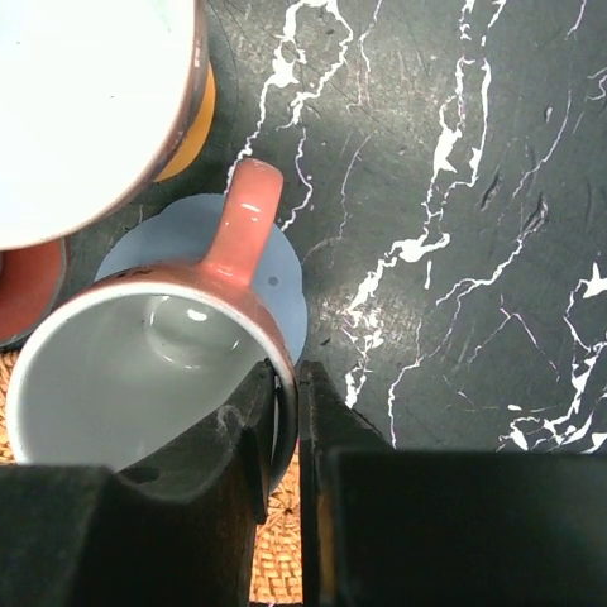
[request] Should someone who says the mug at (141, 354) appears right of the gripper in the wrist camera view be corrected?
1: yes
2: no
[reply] 1: yes
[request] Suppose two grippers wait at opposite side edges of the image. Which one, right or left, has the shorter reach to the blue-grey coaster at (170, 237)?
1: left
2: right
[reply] 1: left
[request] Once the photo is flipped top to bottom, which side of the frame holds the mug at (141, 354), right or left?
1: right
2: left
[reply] 2: left
